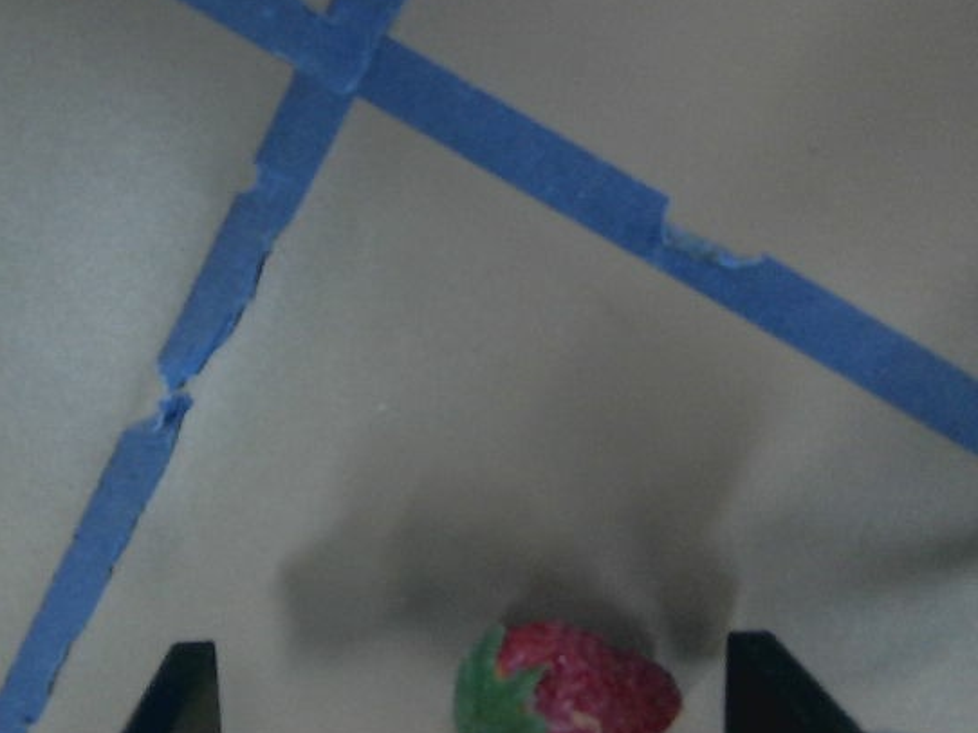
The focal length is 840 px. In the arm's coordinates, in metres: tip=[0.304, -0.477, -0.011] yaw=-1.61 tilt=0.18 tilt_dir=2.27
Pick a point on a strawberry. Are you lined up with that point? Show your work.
Strawberry: at (554, 708)
Where the gripper would land: (466, 656)
Error right in the picture ≈ 0.016 m
Error up in the picture ≈ 0.012 m, ignoring height (the point only appears below the landing spot because of the viewpoint)
Picture right, in the arm's axes = (cos(yaw), sin(yaw)) = (cos(-1.61), sin(-1.61)) = (-0.039, -0.999)
Picture up, in the arm's axes = (-sin(yaw), cos(yaw)) = (0.999, -0.039)
Move = error right × picture right + error up × picture up = 0.016 × (-0.039, -0.999) + 0.012 × (0.999, -0.039) = (0.011, -0.016) m
New position = tip + move = (0.304, -0.477) + (0.011, -0.016) = (0.315, -0.493) m
Distance to move = √(0.011² + (-0.016)²) = 0.019 m
Lined up (within 0.02 m)? 0.019 < 0.02, so yes
